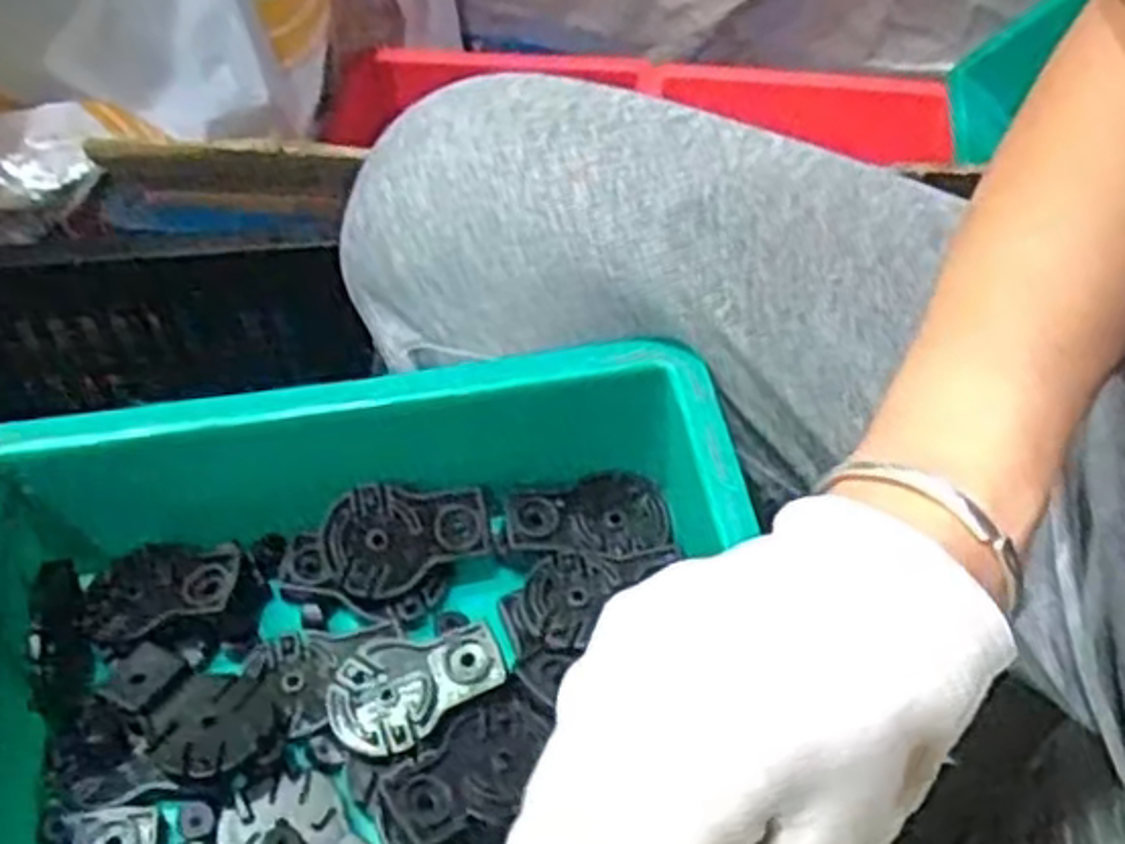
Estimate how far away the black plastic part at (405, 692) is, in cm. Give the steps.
Edge pixels: (333, 736), (485, 624)
True size ≈ 6.7 cm
Size in the image = √((485 − 333)² + (736 − 624)²) = 189 px
Focal length ≈ 1220 px
Distance from the camera = focal length × true size ÷ size in the image = 1220 × 6.7 ÷ 189 = 43.2 cm
